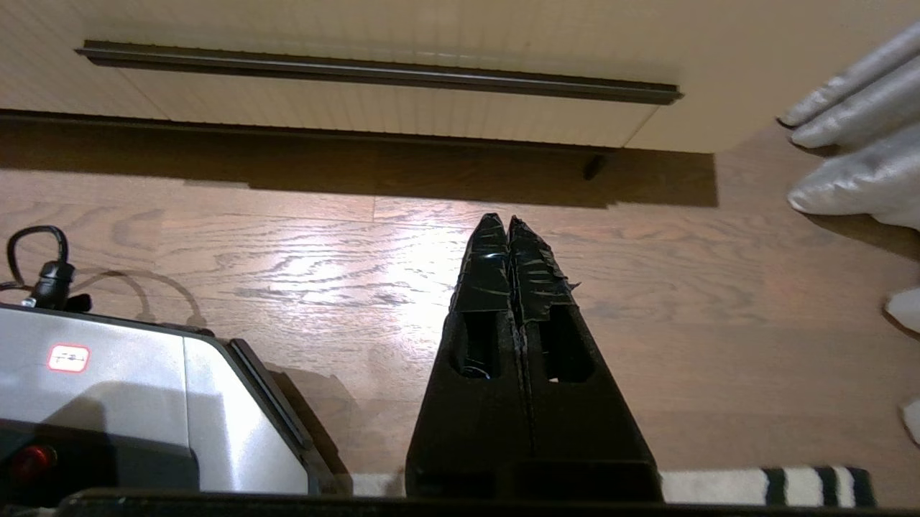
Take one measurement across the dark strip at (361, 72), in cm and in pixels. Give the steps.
Real size ≈ 59.0 cm
Endpoints: (77, 51), (682, 96)
Size in pixels = √((682 - 77)² + (96 - 51)²) = 607 px
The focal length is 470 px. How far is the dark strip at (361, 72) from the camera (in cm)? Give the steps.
Distance from the camera = focal length · real size / size in pixels = 470 · 59.0 / 607 = 45.7 cm
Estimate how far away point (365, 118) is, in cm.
57.0
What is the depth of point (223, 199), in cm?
69.6
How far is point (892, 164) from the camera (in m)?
0.60
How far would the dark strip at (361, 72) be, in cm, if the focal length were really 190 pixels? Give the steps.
Distance from the camera = focal length · real size / size in pixels = 190 · 59.0 / 607 = 18.5 cm
